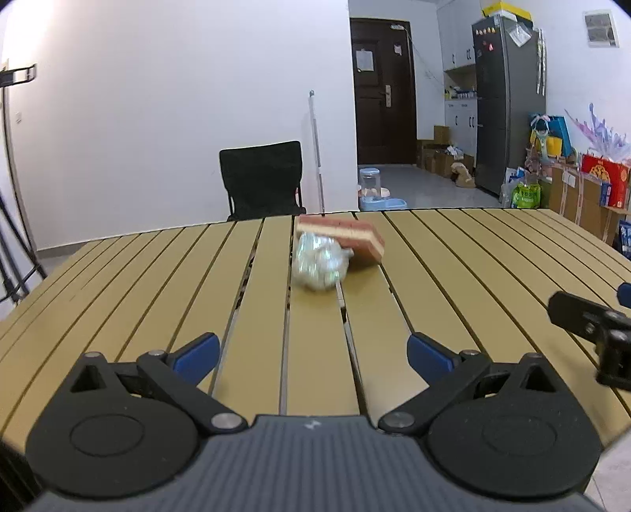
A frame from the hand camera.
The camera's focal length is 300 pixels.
Q1. What's the distance from my viewpoint to the point at <492, 204> in cm? Round it.
A1. 221cm

Q2. What's the distance from my viewpoint to the point at <489, 212> in cm? Round it.
A2. 56cm

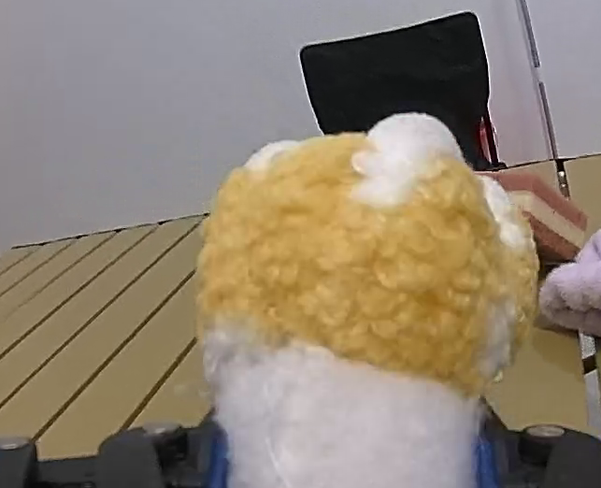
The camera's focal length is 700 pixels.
Q3. What's the distance from my viewpoint to the point at <475, 208> in cm? Round it.
A3. 10cm

Q4. What's the distance from my viewpoint to the point at <410, 208> in cm? Round it.
A4. 10cm

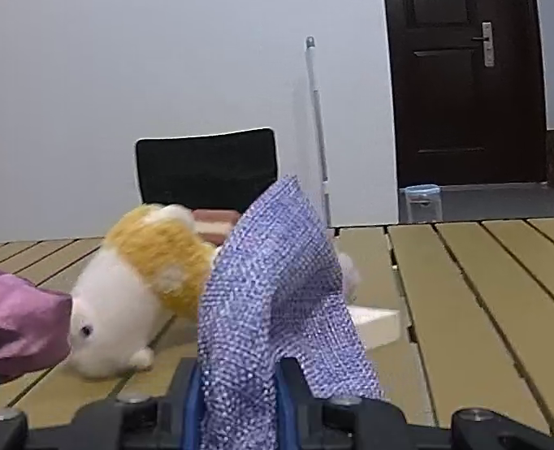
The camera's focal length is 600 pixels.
Q5. What's the distance from my viewpoint to the point at <354, 105> in cm? Round it.
A5. 188cm

Q6. What's the distance from my viewpoint to the point at <195, 179> in cm? Round it.
A6. 151cm

